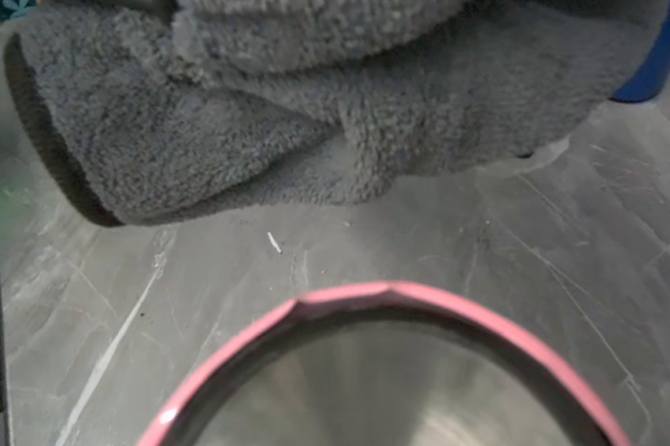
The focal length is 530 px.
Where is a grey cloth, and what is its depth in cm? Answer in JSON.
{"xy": [392, 12], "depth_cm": 8.6}
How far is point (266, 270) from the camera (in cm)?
34.6
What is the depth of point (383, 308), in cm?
7.8
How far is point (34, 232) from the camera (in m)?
0.376
